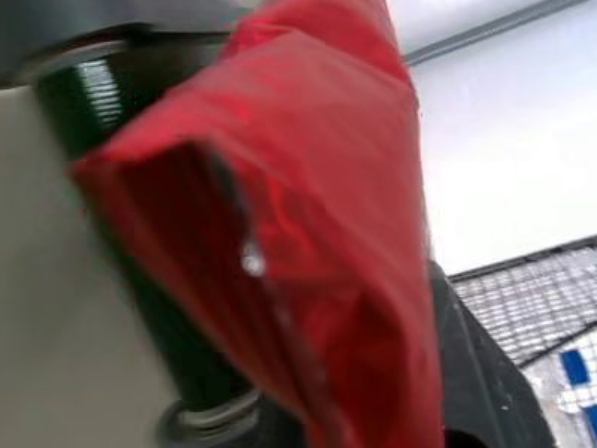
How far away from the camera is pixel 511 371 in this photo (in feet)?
0.231

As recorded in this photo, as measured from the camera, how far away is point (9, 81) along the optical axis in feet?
0.426

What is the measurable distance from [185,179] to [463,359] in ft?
0.130

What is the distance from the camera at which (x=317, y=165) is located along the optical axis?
0.199ft

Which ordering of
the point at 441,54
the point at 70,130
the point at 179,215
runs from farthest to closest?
the point at 441,54, the point at 70,130, the point at 179,215

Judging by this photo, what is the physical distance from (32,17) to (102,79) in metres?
0.018

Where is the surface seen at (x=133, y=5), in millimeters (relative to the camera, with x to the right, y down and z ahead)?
(-35, -47, 128)

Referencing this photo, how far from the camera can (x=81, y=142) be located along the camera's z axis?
132 millimetres

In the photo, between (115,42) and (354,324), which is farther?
(115,42)

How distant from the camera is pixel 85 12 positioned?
120 mm

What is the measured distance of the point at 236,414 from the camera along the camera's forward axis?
14.0cm

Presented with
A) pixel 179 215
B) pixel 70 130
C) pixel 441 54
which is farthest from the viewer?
pixel 441 54

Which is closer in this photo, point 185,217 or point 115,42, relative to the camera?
point 185,217

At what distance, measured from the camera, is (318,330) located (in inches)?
2.25

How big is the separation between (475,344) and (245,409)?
0.080m

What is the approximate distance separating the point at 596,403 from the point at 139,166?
0.368 metres

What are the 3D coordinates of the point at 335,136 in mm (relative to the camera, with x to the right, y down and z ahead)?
(4, -10, 66)

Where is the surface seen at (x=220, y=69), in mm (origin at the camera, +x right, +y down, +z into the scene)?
(-9, -18, 70)

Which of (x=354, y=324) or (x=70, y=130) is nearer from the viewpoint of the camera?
(x=354, y=324)

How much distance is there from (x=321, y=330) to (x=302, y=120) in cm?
2.2

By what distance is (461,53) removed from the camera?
0.839 meters

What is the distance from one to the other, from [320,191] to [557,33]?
2.841 feet

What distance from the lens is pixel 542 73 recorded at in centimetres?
81.8
